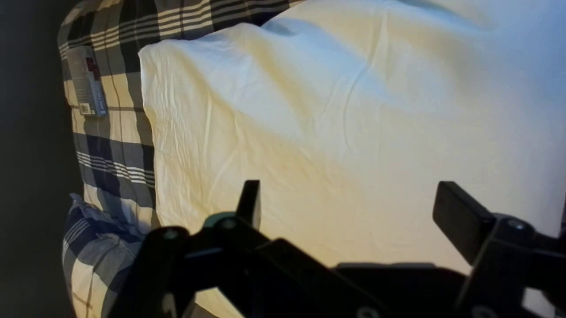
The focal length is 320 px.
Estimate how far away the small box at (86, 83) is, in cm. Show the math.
Actual size ≈ 17.8 cm
Endpoints: (78, 46), (93, 115)
Size in the image = √((93 - 78)² + (115 - 46)²) = 71 px
Distance = focal length · actual size / size in the image = 320 · 17.8 / 71 = 80.2 cm
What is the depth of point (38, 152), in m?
1.956
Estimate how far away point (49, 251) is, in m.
2.048
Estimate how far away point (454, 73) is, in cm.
23.2
